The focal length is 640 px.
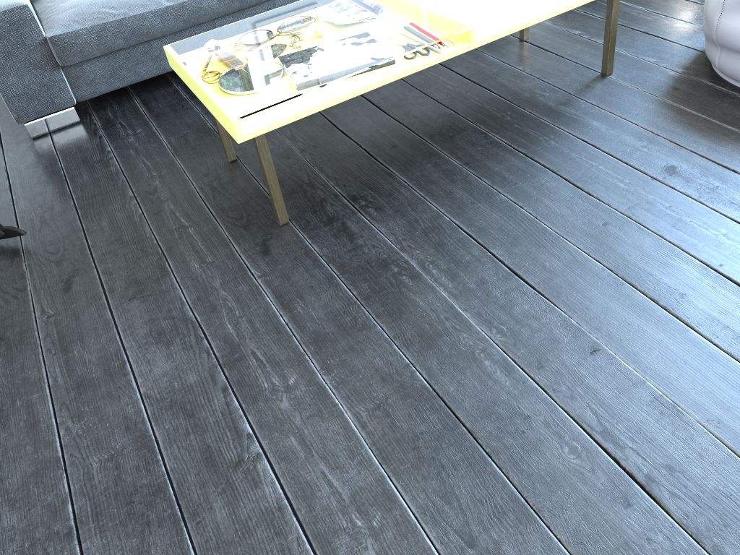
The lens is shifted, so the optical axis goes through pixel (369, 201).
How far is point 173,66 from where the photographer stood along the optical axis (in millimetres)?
1898

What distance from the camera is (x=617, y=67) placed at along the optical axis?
88.0 inches

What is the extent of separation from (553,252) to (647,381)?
40 cm

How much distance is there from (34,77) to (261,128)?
128 cm

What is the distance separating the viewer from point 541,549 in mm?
1018

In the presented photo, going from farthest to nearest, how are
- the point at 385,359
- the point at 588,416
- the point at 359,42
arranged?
the point at 359,42 > the point at 385,359 > the point at 588,416

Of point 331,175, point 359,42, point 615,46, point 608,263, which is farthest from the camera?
point 359,42

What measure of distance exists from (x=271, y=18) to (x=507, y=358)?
1125cm

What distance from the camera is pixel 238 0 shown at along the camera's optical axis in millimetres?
2531

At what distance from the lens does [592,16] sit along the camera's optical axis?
8.53ft

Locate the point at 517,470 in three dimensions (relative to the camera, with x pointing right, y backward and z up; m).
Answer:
(0.26, -1.13, -0.47)

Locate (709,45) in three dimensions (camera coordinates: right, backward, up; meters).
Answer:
(1.11, -2.09, 0.51)

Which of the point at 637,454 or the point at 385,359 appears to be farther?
the point at 385,359

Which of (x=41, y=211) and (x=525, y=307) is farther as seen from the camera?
(x=41, y=211)

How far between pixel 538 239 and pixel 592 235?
13cm

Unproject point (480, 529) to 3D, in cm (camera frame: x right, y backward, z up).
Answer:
(18, -106, -54)

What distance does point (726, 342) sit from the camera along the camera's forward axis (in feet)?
4.20

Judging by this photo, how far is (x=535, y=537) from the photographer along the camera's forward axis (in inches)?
40.7

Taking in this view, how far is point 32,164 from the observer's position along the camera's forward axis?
2275mm

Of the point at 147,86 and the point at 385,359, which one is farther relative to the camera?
the point at 147,86

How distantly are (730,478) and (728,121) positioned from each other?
117 cm

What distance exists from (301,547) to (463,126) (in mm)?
1358

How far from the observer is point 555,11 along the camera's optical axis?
1.83 m
